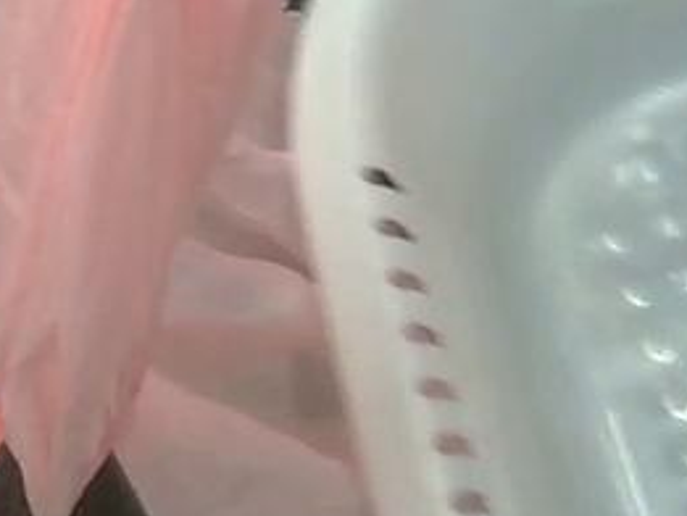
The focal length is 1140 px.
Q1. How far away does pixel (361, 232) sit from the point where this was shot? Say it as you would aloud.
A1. twenty-five centimetres

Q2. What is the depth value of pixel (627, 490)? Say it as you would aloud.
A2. thirty-six centimetres

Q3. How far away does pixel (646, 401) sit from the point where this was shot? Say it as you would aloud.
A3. thirty-seven centimetres

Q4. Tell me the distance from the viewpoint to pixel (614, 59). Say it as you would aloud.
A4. thirty-seven centimetres

